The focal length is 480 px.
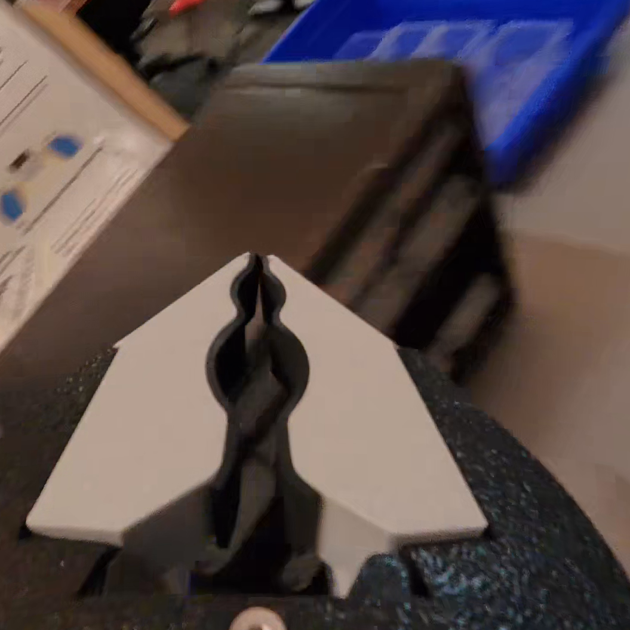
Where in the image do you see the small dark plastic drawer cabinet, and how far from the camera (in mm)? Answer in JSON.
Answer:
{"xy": [246, 183], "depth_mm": 235}

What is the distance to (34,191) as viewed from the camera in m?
0.421

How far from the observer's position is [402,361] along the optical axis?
96mm

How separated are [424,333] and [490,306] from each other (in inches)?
2.92

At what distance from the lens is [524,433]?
13.11 inches

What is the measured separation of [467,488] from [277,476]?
0.640 ft

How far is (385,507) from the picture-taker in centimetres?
6.9

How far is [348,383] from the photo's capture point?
0.294 ft

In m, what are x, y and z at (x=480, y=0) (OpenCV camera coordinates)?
(0.165, -0.323, 0.512)

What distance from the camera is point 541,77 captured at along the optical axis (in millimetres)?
453

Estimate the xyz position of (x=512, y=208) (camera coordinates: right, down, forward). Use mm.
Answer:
(161, -90, 424)

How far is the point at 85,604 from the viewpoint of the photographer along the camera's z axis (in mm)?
51

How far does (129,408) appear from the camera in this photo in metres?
0.080
